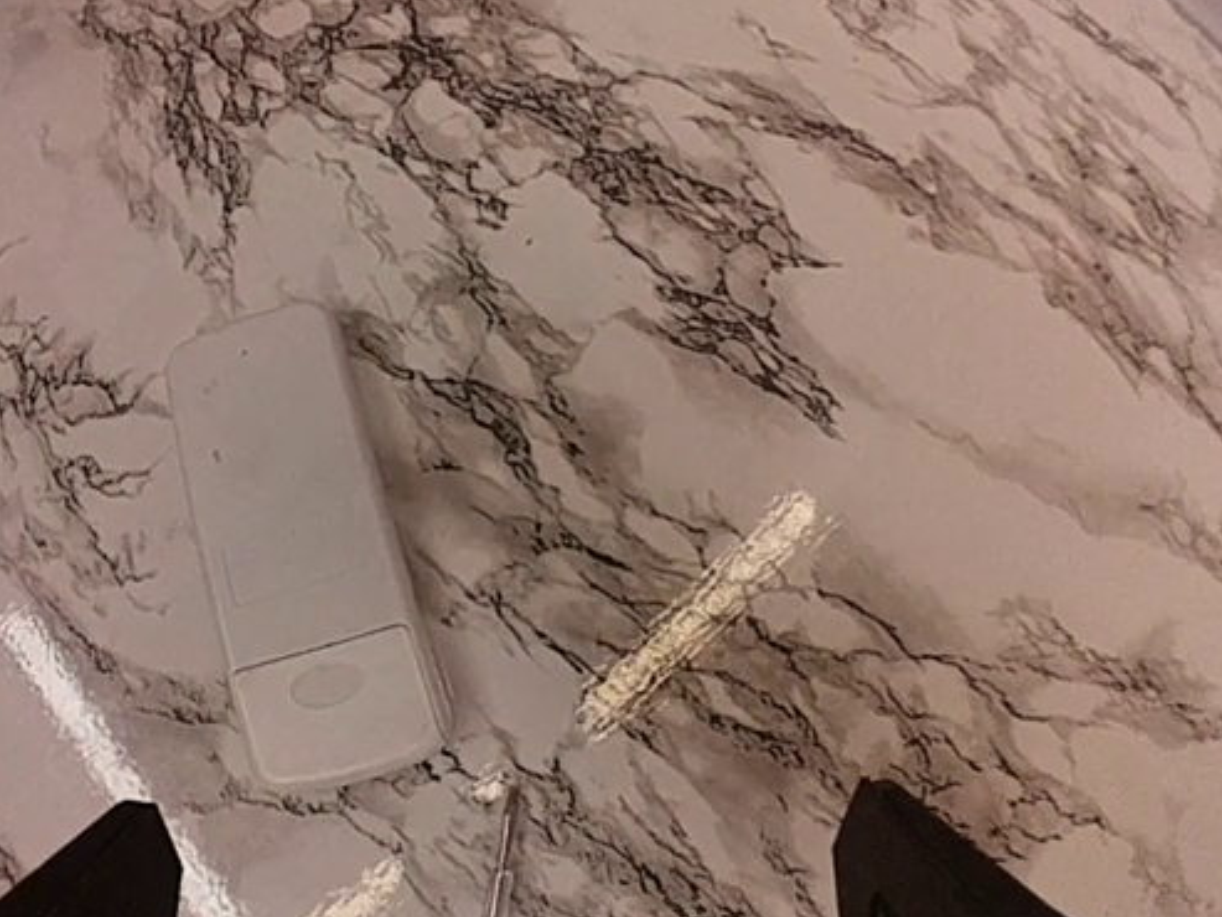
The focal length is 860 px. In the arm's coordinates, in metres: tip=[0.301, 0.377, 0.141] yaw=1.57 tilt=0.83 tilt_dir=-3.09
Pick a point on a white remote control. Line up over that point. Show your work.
White remote control: at (340, 692)
Spot straight below the gripper: (530, 788)
Offset right in the picture ≈ -0.047 m
Offset up in the picture ≈ 0.025 m
Picture right, in the arm's axes = (cos(yaw), sin(yaw)) = (cos(1.57), sin(1.57)) = (0.001, 1.000)
Picture up, in the arm's axes = (-sin(yaw), cos(yaw)) = (-1.000, 0.001)
Move = offset right × picture right + offset up × picture up = -0.047 × (0.001, 1.000) + 0.025 × (-1.000, 0.001) = (-0.025, -0.047) m
Target = tip + move = (0.301, 0.377) + (-0.025, -0.047) = (0.276, 0.330) m
Length of the move = √((-0.025)² + (-0.047)²) = 0.053 m
Lined up already (within 0.02 m)? 0.053 ≥ 0.02, so no
